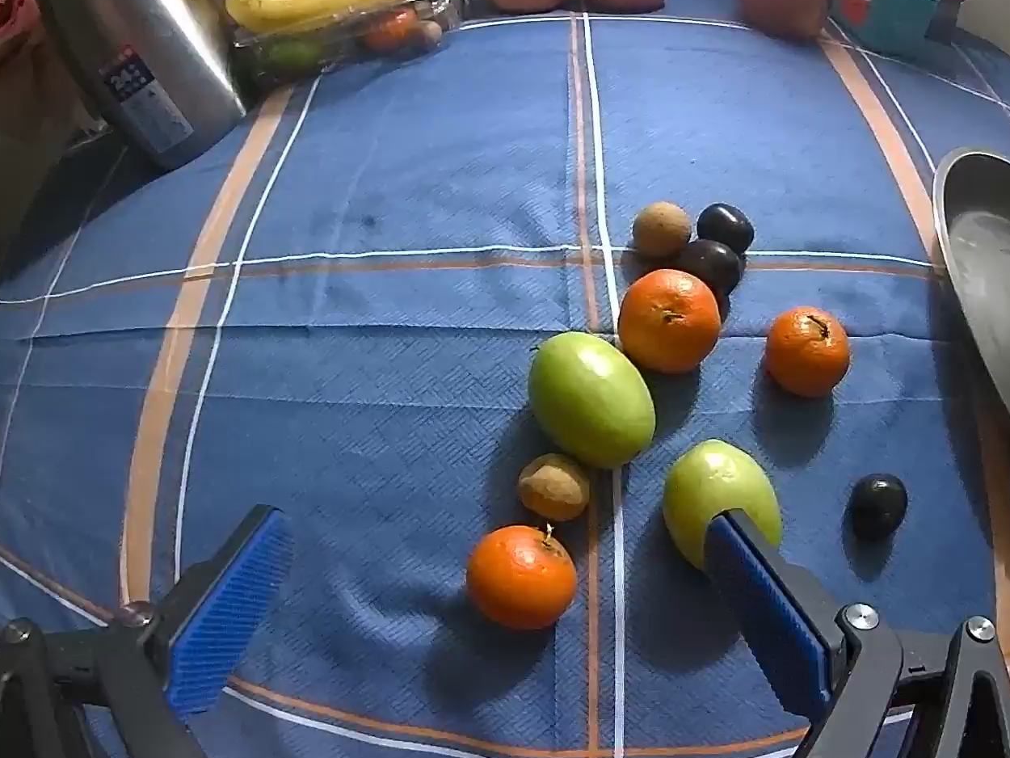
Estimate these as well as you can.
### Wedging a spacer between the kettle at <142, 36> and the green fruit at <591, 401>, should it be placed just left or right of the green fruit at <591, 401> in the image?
Left.

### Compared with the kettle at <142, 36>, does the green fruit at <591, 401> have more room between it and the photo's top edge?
Yes.

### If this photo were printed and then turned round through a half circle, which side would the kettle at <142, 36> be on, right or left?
Right.

